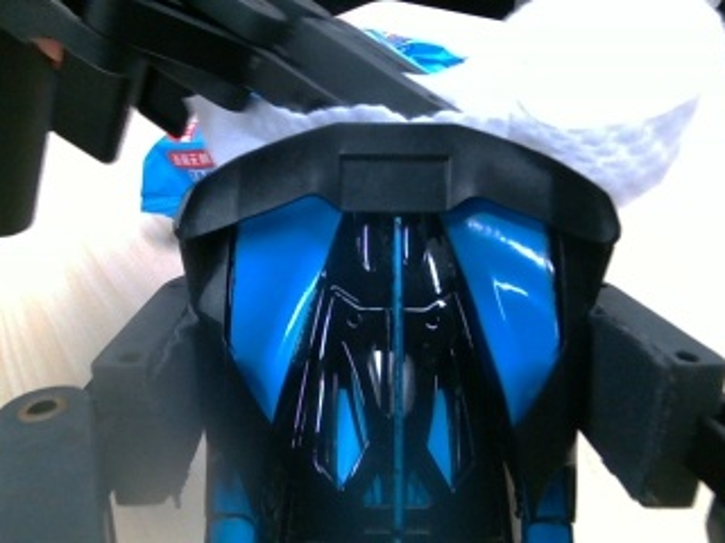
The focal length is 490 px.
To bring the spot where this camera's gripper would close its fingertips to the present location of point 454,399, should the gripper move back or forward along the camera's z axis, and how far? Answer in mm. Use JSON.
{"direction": "back", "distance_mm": 36}

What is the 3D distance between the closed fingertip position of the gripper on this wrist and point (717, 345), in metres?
0.18

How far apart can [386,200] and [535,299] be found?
27 millimetres

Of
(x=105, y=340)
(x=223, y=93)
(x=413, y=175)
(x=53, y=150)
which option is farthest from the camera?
(x=53, y=150)

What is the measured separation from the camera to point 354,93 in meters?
0.10

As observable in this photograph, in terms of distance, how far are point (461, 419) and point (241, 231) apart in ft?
0.15

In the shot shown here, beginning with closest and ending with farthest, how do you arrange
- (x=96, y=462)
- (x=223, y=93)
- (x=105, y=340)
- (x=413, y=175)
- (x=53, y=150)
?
(x=96, y=462) → (x=413, y=175) → (x=223, y=93) → (x=105, y=340) → (x=53, y=150)

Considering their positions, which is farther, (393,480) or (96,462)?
(393,480)

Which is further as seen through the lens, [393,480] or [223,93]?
[223,93]

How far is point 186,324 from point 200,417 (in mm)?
16

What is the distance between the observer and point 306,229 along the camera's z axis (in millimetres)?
75

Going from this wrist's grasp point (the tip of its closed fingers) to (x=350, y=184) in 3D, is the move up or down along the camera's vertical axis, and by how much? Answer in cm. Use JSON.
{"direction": "up", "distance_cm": 1.9}

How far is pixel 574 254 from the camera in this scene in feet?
0.25

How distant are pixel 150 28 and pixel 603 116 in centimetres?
8.3

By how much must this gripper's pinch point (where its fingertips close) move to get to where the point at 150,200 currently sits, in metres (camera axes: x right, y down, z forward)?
(-0.130, -0.049, 0.177)

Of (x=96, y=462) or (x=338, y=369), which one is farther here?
(x=338, y=369)

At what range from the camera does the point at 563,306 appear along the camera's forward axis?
76 millimetres

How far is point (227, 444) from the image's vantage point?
0.243ft

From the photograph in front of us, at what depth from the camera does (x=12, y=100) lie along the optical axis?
5.14 inches

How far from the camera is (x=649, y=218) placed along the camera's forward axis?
0.27 m

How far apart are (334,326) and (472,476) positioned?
31 mm

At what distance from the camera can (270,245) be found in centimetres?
7.5

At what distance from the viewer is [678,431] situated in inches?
2.64

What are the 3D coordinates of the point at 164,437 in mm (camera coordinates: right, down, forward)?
(-27, 23, 67)

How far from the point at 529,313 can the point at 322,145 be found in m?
0.04

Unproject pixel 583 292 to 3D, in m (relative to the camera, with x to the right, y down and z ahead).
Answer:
(0.034, 0.003, 0.077)

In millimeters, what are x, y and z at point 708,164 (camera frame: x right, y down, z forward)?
(204, -64, 301)
